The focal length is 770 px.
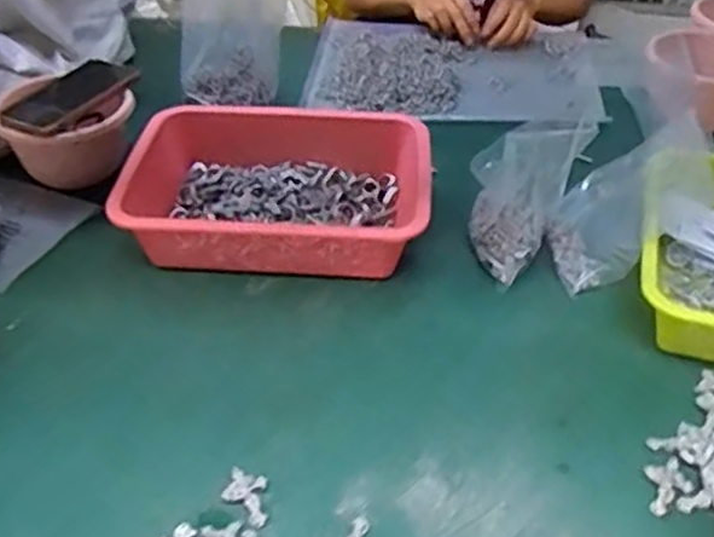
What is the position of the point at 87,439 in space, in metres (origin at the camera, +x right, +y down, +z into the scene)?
(-0.213, 0.135, 0.613)

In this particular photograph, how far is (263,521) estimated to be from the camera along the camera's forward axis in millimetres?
561

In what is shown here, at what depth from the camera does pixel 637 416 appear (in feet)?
2.069

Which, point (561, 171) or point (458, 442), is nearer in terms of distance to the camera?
point (458, 442)

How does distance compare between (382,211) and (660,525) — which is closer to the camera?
(660,525)

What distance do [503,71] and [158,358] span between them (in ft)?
2.163

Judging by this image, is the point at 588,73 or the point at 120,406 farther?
the point at 588,73

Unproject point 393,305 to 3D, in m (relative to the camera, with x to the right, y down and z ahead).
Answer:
(0.034, 0.035, 0.736)

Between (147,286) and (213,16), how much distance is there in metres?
0.364

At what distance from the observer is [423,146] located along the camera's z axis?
790mm

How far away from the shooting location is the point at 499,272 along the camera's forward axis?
0.762 m

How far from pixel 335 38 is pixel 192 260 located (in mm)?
539

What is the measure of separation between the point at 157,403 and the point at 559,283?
15.55 inches

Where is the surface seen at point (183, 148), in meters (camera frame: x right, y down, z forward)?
(-0.193, -0.133, 0.856)

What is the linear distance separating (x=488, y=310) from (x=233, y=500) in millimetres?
302

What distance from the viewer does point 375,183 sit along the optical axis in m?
0.862

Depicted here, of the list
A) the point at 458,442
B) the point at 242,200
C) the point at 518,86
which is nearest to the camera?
the point at 458,442

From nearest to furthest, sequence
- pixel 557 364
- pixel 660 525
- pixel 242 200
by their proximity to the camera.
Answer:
pixel 660 525 → pixel 557 364 → pixel 242 200

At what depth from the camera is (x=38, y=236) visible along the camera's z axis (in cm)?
81.2

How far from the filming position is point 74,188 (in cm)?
87.0

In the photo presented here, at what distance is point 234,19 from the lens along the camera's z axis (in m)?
0.958

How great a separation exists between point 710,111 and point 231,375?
660mm

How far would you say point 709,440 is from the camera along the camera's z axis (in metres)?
0.601
